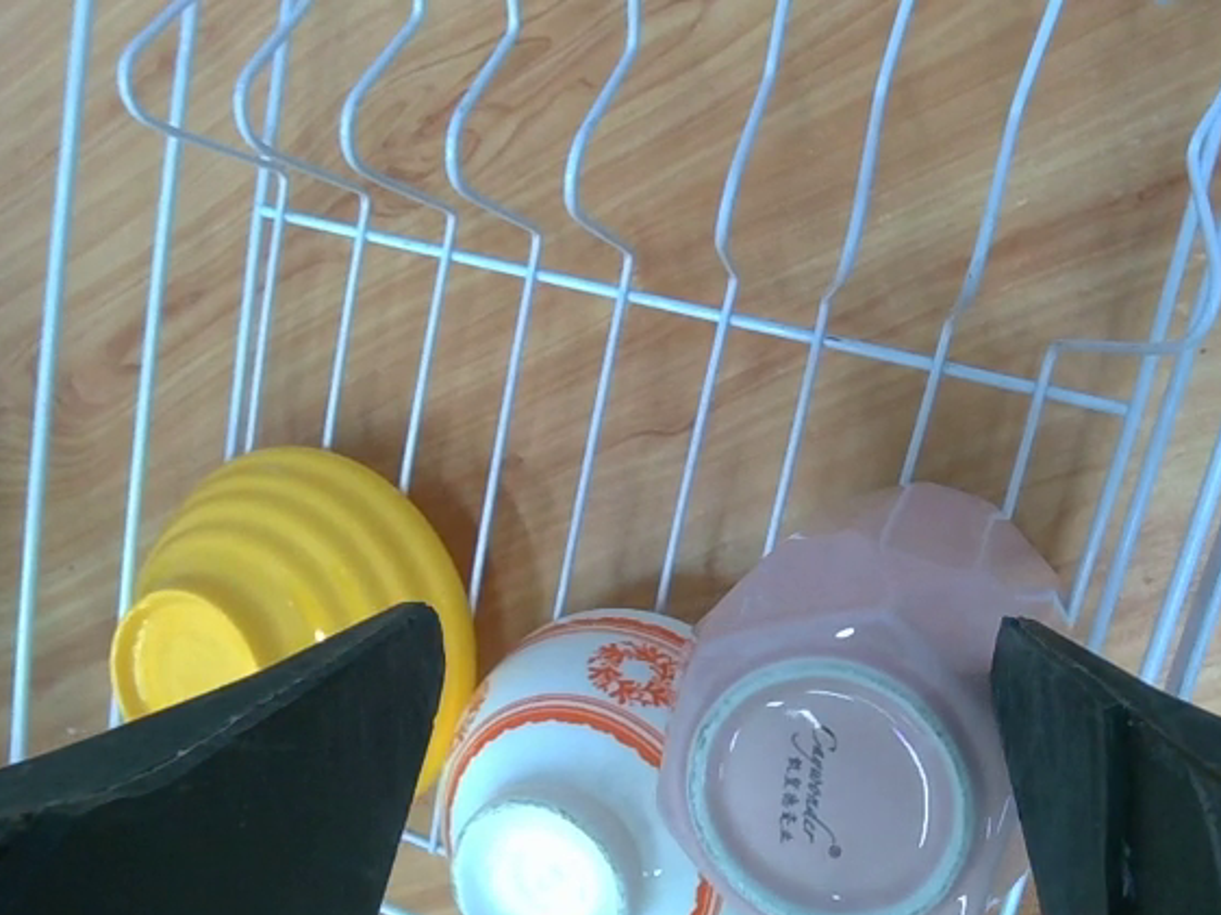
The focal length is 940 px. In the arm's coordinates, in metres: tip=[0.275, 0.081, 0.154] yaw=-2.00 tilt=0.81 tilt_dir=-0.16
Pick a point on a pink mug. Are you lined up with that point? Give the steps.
Pink mug: at (837, 803)
Spot straight below the gripper: (729, 616)
Gap right in the image ≈ 0.020 m
Gap up in the image ≈ -0.027 m
Image right, in the arm's axes = (cos(yaw), sin(yaw)) = (cos(-2.00), sin(-2.00)) = (-0.416, -0.909)
Image up, in the arm's axes = (-sin(yaw), cos(yaw)) = (0.909, -0.416)
Move = gap right × image right + gap up × image up = 0.020 × (-0.416, -0.909) + (-0.027) × (0.909, -0.416) = (-0.033, -0.007) m
New position = tip + move = (0.275, 0.081) + (-0.033, -0.007) = (0.242, 0.074) m
Distance to move = √((-0.033)² + (-0.007)²) = 0.034 m
Lined up (within 0.02 m)? 0.034 ≥ 0.02, so no
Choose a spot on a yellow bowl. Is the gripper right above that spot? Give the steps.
Yellow bowl: at (294, 548)
Spot straight below the gripper: (729, 616)
Gap right in the image ≈ -0.153 m
Gap up in the image ≈ -0.003 m
Image right, in the arm's axes = (cos(yaw), sin(yaw)) = (cos(-2.00), sin(-2.00)) = (-0.416, -0.909)
Image up, in the arm's axes = (-sin(yaw), cos(yaw)) = (0.909, -0.416)
Move = gap right × image right + gap up × image up = -0.153 × (-0.416, -0.909) + (-0.003) × (0.909, -0.416) = (0.061, 0.140) m
New position = tip + move = (0.275, 0.081) + (0.061, 0.140) = (0.336, 0.221) m
Distance to move = √(0.061² + 0.140²) = 0.153 m
Lined up (within 0.02 m)? 0.153 ≥ 0.02, so no
